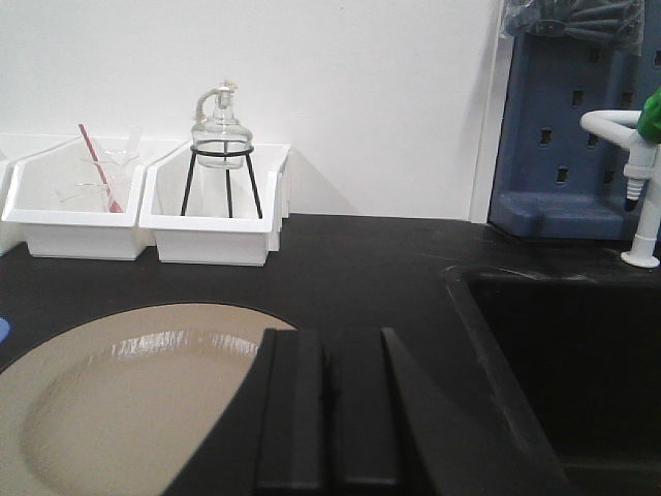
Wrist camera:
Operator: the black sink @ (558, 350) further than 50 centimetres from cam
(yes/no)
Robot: yes
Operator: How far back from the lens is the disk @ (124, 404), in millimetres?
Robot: 354 millimetres
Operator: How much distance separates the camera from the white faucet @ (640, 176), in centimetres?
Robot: 48.7 centimetres
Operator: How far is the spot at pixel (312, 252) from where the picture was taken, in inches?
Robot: 26.7 inches
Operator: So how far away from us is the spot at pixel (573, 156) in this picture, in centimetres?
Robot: 75.5 centimetres
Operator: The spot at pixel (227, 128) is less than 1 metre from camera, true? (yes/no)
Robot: yes
